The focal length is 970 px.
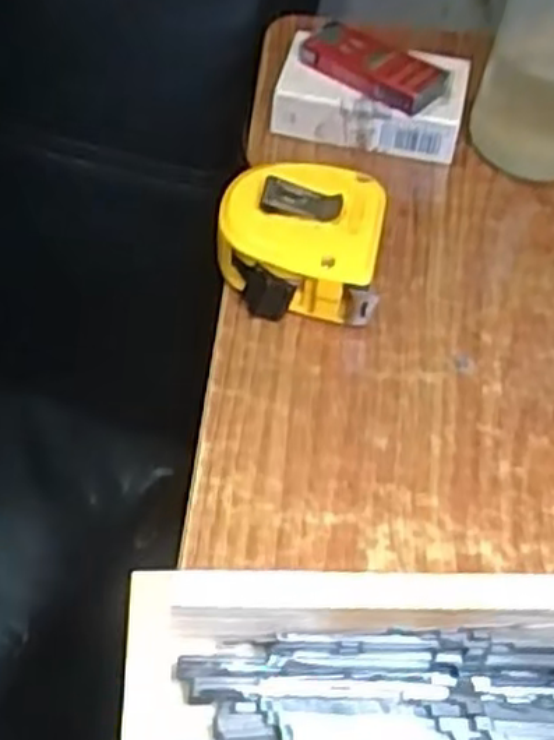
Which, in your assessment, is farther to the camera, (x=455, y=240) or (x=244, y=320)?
(x=455, y=240)

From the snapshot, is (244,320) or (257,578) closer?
(257,578)

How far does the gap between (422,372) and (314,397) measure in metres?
0.047

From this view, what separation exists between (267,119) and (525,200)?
13.1cm

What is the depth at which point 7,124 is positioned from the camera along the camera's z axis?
766 millimetres

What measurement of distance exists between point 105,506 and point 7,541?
0.080 metres

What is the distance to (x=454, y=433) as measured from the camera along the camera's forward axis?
0.371 m

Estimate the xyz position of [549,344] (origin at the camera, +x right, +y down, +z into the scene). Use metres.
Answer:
(0.112, -0.010, 0.405)

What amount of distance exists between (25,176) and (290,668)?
598 millimetres

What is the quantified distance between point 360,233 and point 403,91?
101 millimetres

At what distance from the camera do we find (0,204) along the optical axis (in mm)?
818

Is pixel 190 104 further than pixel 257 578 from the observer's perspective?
Yes

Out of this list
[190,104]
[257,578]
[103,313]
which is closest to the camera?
[257,578]

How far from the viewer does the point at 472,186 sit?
47.6 cm

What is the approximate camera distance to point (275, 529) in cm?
33.4

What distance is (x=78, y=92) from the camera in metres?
0.849

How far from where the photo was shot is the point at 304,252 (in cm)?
39.5

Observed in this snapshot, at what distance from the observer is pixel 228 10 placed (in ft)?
2.366

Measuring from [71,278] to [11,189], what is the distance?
93 millimetres

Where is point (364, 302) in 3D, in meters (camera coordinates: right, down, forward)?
(0.035, -0.026, 0.390)

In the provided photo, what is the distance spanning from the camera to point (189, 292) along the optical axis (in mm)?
832

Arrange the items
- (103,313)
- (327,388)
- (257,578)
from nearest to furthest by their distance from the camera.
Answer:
(257,578) < (327,388) < (103,313)

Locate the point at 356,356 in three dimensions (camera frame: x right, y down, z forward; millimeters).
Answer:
(32, -5, 395)
